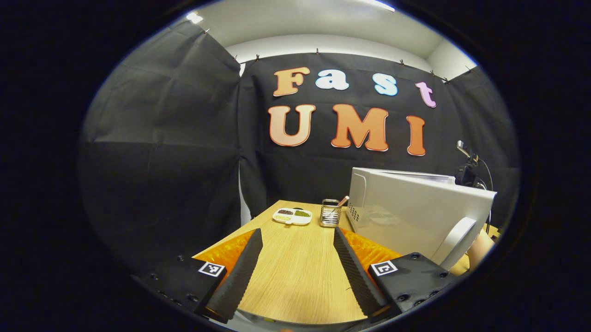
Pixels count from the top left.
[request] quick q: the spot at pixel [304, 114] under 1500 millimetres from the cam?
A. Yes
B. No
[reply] A. Yes
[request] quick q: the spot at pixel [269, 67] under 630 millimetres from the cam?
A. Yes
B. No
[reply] B. No
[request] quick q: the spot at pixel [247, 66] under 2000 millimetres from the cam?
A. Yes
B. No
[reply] A. Yes
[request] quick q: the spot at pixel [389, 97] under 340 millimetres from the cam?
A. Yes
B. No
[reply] B. No
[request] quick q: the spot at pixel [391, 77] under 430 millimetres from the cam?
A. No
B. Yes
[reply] A. No
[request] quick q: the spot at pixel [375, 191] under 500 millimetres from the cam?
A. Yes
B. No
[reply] A. Yes
